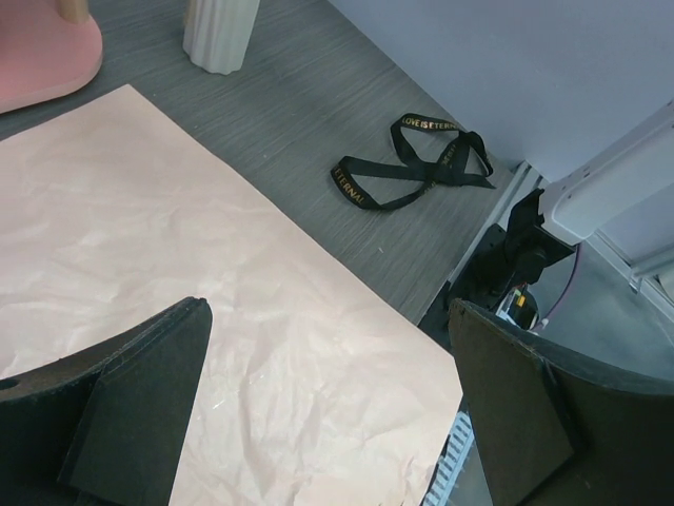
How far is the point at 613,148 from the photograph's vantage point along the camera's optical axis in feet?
1.318

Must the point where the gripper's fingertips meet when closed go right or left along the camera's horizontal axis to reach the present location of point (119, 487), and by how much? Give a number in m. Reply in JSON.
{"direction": "left", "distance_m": 0.043}

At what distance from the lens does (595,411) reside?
6.7 cm

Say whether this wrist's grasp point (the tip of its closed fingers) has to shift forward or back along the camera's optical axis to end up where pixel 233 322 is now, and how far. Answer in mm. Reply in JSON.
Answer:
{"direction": "forward", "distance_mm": 274}

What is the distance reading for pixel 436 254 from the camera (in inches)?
23.00

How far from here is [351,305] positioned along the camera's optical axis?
1.607ft

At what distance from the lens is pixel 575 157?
736 millimetres

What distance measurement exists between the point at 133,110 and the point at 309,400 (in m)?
0.389

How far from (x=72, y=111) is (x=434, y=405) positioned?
0.522m

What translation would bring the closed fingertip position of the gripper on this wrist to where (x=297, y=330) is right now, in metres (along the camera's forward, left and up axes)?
(0.298, 0.041, -0.063)

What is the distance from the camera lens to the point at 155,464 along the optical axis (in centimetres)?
10.3

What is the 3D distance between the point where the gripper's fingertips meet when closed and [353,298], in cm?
34.8

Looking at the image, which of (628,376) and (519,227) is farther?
(519,227)

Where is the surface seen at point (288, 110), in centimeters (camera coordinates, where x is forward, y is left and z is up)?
(59.0, 7.2, 20.7)

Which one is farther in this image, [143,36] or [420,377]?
[143,36]

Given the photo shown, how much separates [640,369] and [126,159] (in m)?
0.803

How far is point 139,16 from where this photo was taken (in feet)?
1.817

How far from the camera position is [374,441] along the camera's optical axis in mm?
424

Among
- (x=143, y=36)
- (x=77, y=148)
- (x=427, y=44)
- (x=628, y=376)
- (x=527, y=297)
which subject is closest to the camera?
(x=628, y=376)

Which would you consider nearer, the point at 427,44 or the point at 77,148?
the point at 77,148

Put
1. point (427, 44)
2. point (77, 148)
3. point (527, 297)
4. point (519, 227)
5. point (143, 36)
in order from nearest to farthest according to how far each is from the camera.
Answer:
point (77, 148) < point (519, 227) < point (143, 36) < point (527, 297) < point (427, 44)

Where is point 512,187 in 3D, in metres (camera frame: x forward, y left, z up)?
(0.736, -0.311, 0.122)

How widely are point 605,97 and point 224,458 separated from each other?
0.737 metres

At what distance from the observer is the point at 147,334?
0.103 m

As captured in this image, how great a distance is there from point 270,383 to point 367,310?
146 mm

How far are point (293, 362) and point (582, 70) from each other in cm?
62.4

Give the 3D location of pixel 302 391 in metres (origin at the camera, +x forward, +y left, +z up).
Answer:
(0.421, 0.036, -0.139)
